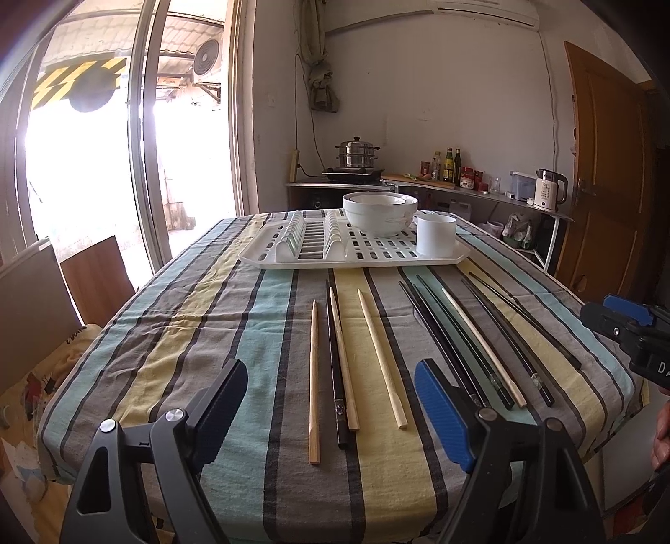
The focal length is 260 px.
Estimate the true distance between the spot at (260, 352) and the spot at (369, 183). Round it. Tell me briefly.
They're about 1.43 meters apart.
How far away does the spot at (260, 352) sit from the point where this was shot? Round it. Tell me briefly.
Maybe 0.23 meters.
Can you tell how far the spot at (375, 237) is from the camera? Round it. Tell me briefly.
Somewhere near 0.51 meters.
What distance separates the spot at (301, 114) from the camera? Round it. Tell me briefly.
1.52 meters from the camera.
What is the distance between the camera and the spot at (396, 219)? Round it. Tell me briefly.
Roughly 0.46 meters.
